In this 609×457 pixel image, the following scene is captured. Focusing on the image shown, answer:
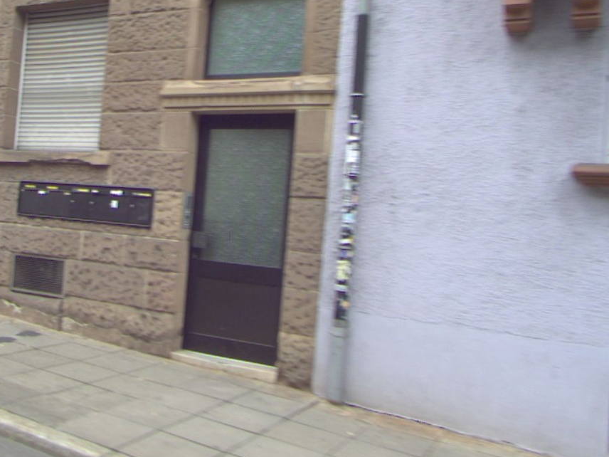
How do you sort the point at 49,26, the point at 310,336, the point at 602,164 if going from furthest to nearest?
the point at 49,26
the point at 310,336
the point at 602,164

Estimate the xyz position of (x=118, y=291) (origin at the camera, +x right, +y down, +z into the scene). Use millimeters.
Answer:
(-1894, 625, 6998)

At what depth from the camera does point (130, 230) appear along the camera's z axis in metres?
6.98

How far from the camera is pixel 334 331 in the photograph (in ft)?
20.5

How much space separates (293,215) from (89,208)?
2314 mm

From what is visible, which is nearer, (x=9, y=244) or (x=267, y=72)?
(x=267, y=72)

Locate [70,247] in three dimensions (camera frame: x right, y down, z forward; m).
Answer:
(-2.48, 0.20, 7.22)

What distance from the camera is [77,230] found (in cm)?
722

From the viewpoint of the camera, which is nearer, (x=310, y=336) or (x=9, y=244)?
(x=310, y=336)

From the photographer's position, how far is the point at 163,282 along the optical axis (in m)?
6.82

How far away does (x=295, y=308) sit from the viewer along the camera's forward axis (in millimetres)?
6308

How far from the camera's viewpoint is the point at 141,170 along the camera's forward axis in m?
6.95

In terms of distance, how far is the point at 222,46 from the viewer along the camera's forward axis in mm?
7279

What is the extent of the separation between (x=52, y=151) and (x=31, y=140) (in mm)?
611

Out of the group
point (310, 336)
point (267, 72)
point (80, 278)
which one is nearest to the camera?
point (310, 336)

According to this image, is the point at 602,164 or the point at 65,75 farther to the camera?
the point at 65,75

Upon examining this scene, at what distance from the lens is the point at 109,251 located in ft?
23.2

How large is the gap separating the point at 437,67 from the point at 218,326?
9.75 feet

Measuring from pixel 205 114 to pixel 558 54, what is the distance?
10.2ft

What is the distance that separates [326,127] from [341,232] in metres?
0.90

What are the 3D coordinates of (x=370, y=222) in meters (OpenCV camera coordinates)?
(0.54, -0.05, 6.20)

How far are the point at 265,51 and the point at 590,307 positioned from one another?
3.42 m

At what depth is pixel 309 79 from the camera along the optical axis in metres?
6.31
